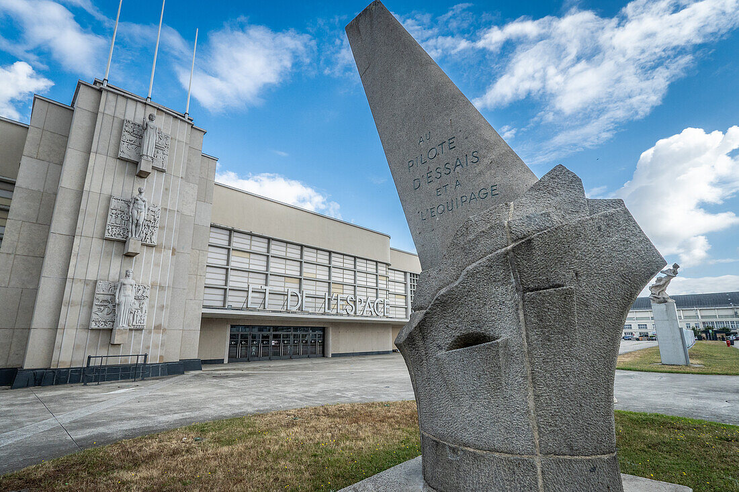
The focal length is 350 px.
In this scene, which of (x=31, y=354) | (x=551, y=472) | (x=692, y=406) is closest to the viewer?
(x=551, y=472)

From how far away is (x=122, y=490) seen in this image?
372 cm

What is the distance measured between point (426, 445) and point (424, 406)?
316mm

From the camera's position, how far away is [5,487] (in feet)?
12.5

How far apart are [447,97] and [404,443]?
4.84 meters

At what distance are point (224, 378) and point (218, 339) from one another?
9.27 metres

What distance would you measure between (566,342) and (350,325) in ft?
96.4

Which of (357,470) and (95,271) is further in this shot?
(95,271)

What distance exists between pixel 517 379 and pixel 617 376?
47.9ft

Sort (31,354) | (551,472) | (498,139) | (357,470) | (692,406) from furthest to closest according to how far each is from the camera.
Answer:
(31,354) → (692,406) → (357,470) → (498,139) → (551,472)

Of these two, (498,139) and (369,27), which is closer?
(498,139)

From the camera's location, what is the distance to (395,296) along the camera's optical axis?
35156 mm

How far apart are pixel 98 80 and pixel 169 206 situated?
6.05m

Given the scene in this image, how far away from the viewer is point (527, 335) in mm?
2498

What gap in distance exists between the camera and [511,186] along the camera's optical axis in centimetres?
324

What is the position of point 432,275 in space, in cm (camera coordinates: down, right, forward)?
(26, 56, 312)

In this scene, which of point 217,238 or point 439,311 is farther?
point 217,238

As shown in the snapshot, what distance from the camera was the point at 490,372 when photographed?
99.4 inches

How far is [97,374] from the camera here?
13.4m

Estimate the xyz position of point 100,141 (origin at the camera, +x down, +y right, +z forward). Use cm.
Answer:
(-447, -1147, 1497)

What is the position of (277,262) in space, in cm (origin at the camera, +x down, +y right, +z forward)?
(123, -675, 2566)

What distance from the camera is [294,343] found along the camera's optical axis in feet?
91.8

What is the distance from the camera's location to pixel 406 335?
122 inches
